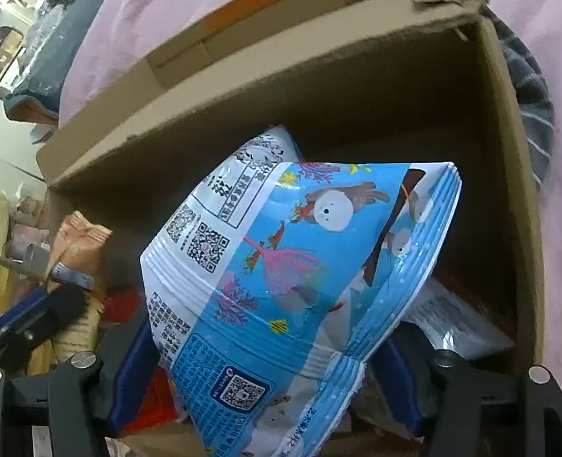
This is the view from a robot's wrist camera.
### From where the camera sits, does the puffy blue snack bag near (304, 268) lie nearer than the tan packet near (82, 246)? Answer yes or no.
Yes

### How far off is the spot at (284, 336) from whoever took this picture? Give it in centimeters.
8.2 cm

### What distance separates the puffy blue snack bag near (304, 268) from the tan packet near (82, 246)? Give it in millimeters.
128 mm

